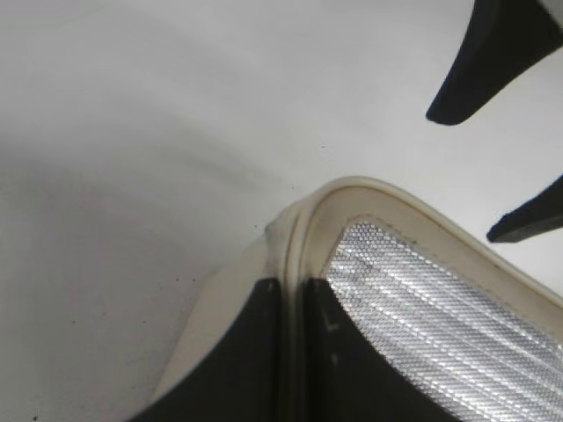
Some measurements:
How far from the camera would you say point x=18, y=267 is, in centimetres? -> It's about 23.5 cm away.
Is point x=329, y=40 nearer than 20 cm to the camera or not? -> No.
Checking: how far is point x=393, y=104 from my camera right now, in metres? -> 0.337 m, roughly.
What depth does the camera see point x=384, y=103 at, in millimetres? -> Roughly 335 mm.
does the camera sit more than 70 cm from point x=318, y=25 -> No.
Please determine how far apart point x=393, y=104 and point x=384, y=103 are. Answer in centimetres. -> 0.8 cm
